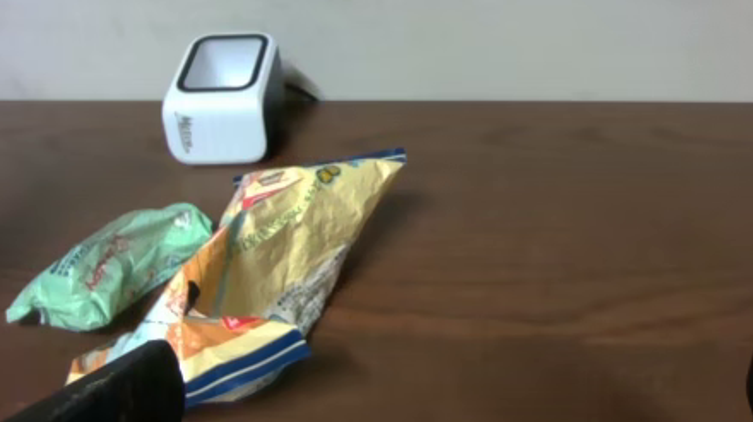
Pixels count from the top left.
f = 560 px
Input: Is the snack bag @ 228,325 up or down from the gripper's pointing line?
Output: down
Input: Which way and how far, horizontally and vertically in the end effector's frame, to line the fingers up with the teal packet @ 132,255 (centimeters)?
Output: 20.2 cm left and 10.9 cm down
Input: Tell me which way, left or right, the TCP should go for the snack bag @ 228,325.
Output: left
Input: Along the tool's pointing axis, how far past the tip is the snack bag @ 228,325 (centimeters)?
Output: approx. 13.4 cm
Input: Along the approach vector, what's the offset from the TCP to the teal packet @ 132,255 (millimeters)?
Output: approx. 220 mm
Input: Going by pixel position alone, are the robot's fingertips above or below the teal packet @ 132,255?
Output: below
